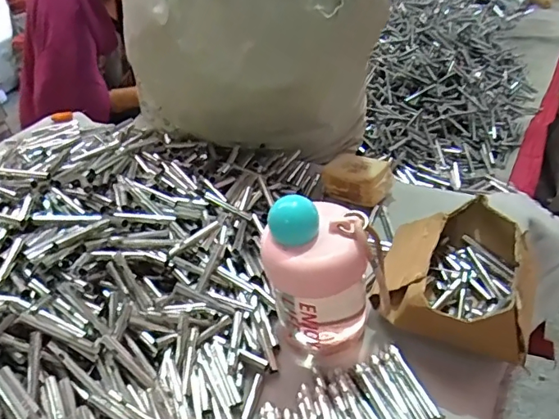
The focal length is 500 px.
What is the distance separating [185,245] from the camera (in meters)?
0.543

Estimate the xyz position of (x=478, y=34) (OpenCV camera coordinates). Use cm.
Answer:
(59.2, -52.1, 148.1)

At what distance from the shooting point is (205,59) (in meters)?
0.605

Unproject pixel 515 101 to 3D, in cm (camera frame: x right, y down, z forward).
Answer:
(62.8, -29.0, 132.6)

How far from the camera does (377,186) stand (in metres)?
0.636

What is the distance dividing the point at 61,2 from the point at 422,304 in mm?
1164

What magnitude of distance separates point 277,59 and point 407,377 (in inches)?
14.30

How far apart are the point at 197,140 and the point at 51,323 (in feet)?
1.317

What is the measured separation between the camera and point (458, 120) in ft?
3.738

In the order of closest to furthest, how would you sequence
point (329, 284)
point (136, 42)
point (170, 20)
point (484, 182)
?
point (329, 284), point (170, 20), point (136, 42), point (484, 182)

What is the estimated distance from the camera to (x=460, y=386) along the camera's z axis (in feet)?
1.431

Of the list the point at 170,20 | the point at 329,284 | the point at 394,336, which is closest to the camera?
the point at 329,284

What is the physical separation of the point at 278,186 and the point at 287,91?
129 millimetres

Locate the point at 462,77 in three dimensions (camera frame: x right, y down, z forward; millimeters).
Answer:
(461, -333, 1252)

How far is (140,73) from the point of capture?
70.7 cm

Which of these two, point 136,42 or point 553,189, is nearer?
point 136,42

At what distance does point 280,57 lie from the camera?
0.564 metres

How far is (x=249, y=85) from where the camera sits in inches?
23.83

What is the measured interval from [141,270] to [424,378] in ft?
0.995

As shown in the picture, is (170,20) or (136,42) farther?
(136,42)

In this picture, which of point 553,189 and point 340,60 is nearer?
point 340,60

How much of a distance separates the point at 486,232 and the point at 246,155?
37.8 centimetres

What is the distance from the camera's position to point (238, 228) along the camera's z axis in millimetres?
602
